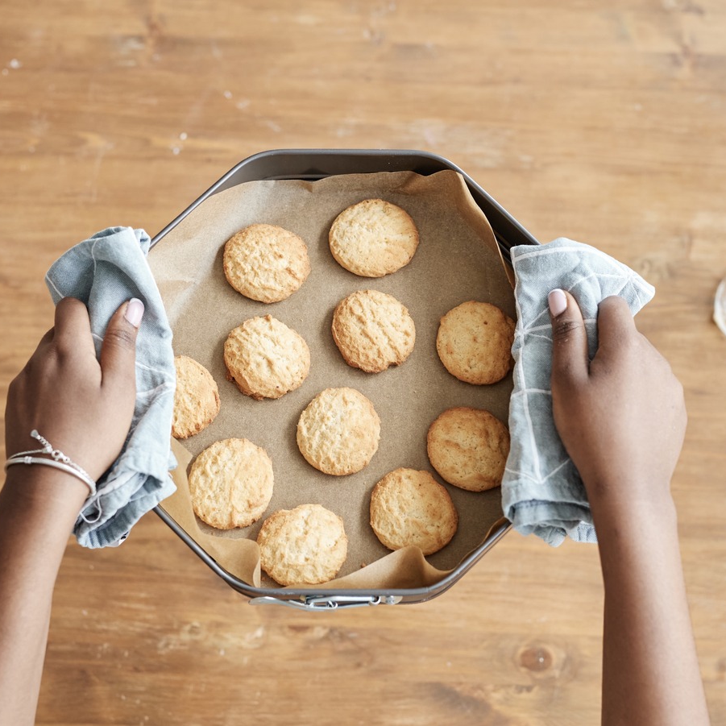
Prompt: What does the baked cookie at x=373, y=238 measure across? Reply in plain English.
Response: Side to side, the width of the baked cookie at x=373, y=238 is about 55 millimeters.

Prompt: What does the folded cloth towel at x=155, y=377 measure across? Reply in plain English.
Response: Side to side, the width of the folded cloth towel at x=155, y=377 is about 73 millimeters.

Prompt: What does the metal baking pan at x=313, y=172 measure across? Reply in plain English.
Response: Side to side, the width of the metal baking pan at x=313, y=172 is about 275 millimeters.

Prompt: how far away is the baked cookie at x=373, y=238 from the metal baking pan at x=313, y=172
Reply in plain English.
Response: Measured point to point, the metal baking pan at x=313, y=172 and the baked cookie at x=373, y=238 are 55 millimeters apart.

